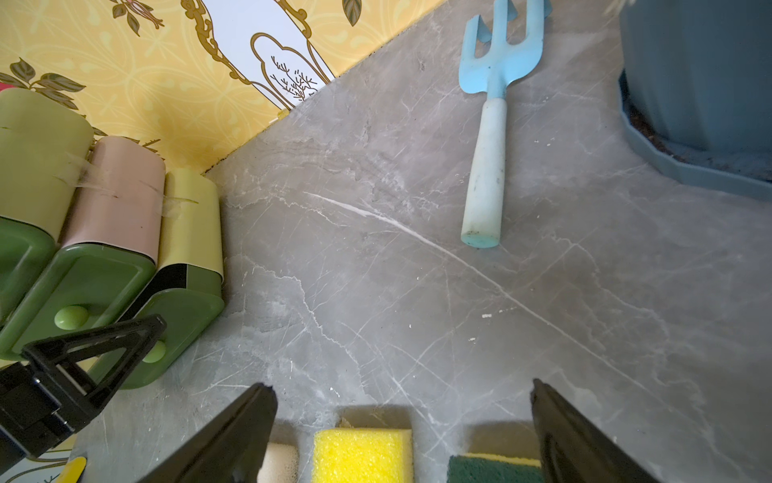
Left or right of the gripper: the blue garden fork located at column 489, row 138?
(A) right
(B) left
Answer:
(A) right
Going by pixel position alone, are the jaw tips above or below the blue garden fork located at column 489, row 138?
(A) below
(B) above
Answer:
(A) below
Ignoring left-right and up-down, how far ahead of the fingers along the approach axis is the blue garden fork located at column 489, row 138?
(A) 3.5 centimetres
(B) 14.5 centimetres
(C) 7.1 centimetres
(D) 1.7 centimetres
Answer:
(B) 14.5 centimetres
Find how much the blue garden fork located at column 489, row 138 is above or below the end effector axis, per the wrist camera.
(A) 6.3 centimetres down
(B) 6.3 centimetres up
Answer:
(B) 6.3 centimetres up
